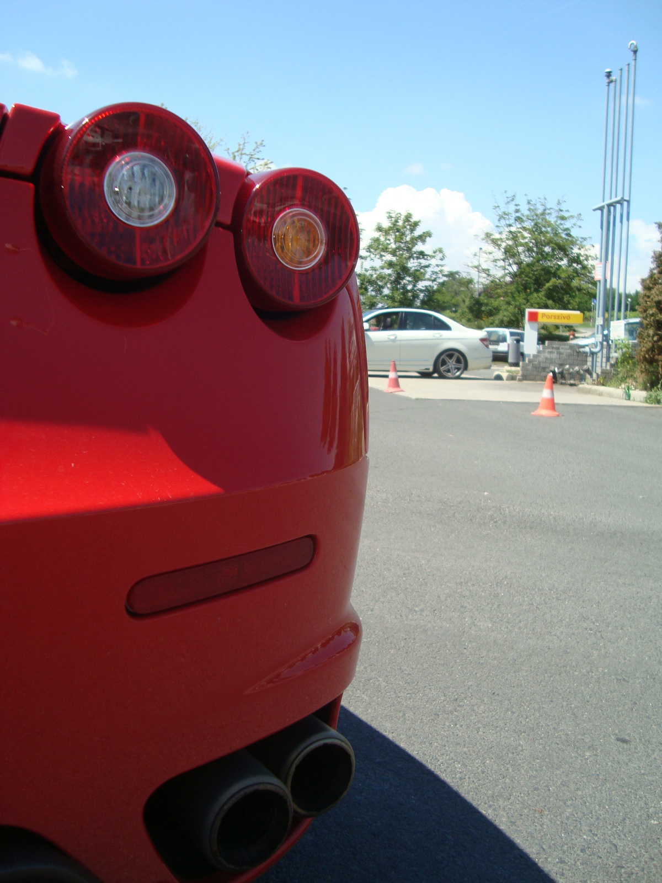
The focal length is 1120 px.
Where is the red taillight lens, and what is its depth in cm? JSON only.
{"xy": [130, 191], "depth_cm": 102.2}
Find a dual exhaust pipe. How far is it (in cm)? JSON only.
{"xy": [260, 793], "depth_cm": 111.4}
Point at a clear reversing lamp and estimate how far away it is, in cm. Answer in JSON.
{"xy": [139, 189], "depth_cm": 102.6}
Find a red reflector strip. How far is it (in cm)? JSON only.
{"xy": [218, 578], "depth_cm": 107.2}
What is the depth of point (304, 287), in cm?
114.6
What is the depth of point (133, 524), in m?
0.998
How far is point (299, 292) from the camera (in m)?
1.142
